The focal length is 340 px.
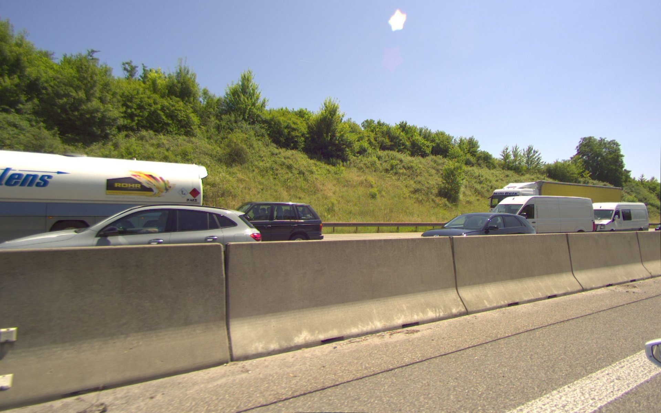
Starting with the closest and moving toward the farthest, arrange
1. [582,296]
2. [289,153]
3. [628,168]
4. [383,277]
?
[383,277] → [582,296] → [289,153] → [628,168]

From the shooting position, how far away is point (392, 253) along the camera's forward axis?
4764mm

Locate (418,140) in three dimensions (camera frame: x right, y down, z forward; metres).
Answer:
(12.71, -9.82, 50.25)

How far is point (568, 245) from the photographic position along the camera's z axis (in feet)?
23.5

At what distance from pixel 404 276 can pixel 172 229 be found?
13.6 ft

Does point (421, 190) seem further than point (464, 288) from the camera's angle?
Yes

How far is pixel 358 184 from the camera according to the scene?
36354 mm

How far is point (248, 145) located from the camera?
112 feet

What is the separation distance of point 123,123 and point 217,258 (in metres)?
32.1

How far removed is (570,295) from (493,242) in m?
1.82

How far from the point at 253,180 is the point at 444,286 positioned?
2598 cm

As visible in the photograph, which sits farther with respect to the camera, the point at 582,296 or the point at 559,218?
the point at 559,218

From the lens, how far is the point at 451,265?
5.32m

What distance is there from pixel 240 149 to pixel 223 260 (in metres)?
30.3

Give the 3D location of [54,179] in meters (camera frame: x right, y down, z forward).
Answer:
(-9.26, -0.94, 11.26)

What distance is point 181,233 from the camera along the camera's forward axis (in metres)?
6.14

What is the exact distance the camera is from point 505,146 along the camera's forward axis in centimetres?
6020

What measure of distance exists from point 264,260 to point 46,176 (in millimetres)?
11481

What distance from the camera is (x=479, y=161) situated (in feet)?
187

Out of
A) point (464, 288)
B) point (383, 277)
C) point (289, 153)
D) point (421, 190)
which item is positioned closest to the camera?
point (383, 277)

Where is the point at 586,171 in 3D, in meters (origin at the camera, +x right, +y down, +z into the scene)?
(53.67, -7.53, 71.91)

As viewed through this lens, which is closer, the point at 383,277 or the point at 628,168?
the point at 383,277

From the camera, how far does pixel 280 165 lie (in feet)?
107
